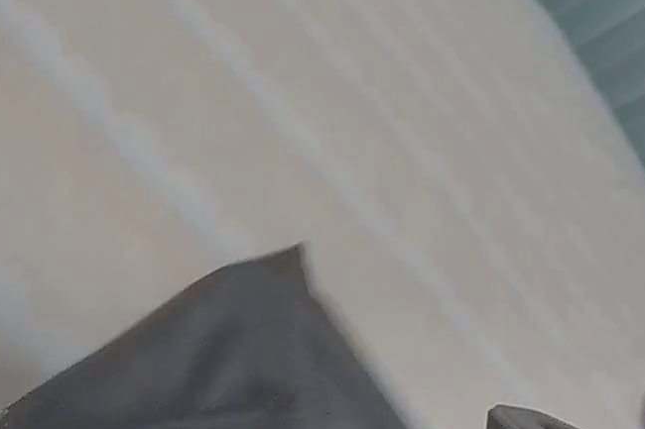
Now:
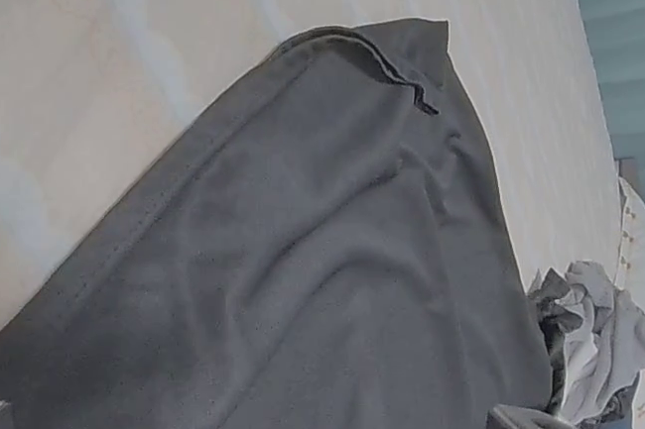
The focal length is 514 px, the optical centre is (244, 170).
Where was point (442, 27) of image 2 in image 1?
[286, 258]
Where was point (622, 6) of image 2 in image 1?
[617, 17]
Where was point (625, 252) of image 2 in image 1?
out of view
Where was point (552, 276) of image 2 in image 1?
out of view
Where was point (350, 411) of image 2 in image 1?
out of view
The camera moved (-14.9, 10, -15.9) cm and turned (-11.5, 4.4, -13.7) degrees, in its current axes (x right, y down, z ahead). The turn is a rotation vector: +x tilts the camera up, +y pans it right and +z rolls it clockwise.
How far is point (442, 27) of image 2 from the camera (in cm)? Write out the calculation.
Same point in image 1: (286, 258)
Lens distortion: too large to triangulate
Estimated depth ~ 35.6 cm
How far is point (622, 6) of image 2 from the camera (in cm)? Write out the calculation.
Same point in image 1: (617, 17)
Lens distortion: too large to triangulate
Estimated depth ~ 129.2 cm
